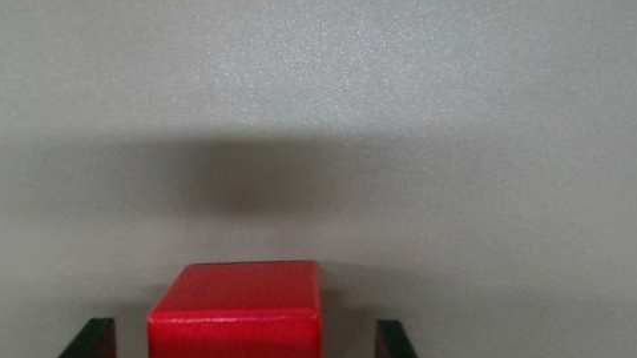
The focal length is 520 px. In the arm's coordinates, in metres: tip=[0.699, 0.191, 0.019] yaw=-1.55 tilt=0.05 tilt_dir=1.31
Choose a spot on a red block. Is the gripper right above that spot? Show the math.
Red block: at (234, 330)
Where the gripper would land: (245, 337)
Error right in the picture ~ -0.001 m
Error up in the picture ~ 0.012 m
Picture right, in the arm's axes = (cos(yaw), sin(yaw)) = (cos(-1.55), sin(-1.55)) = (0.021, -1.000)
Picture up, in the arm's axes = (-sin(yaw), cos(yaw)) = (1.000, 0.021)
Move = error right * picture right + error up * picture up = -0.001 * (0.021, -1.000) + 0.012 * (1.000, 0.021) = (0.012, 0.001) m
Goal = tip + move = (0.699, 0.191) + (0.012, 0.001) = (0.711, 0.192) m
Distance to move = sqrt(0.012**2 + 0.001**2) = 0.012 m
Lined up (within 0.02 m)? 0.012 < 0.02, so yes
